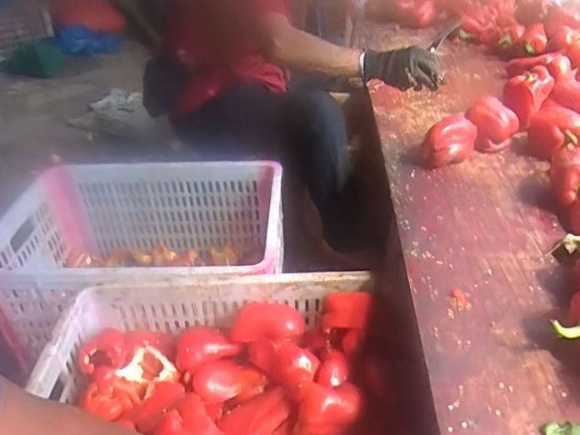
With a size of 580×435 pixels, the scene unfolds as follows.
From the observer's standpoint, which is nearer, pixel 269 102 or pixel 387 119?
pixel 387 119

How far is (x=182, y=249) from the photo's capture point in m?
1.171

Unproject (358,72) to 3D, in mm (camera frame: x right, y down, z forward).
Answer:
(141, -297, 978)

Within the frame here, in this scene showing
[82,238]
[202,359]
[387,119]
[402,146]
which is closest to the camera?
[202,359]

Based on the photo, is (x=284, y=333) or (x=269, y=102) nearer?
(x=284, y=333)

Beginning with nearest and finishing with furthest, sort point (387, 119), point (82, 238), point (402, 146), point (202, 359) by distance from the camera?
point (202, 359) < point (402, 146) < point (387, 119) < point (82, 238)

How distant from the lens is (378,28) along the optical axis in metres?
1.576

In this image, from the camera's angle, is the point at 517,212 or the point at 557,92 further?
the point at 557,92

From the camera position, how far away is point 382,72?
94.3cm

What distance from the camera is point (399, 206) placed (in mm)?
775

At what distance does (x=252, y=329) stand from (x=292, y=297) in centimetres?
8.2

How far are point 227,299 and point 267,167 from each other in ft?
1.167

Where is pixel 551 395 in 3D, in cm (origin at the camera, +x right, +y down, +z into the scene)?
(26.7, 18.2, 48.8)

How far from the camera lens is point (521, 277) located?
0.633 m

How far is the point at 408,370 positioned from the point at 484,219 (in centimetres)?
25.8

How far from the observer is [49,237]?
1024mm

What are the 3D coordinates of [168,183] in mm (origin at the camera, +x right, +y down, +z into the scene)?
(-264, -73, 1036)

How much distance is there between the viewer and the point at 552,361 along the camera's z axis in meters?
0.522

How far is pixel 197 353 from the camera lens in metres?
0.691

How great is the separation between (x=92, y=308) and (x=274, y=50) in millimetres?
596

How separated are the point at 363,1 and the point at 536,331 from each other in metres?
1.545

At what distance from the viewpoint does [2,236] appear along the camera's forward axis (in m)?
0.872

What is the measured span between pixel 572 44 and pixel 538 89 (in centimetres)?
38.4
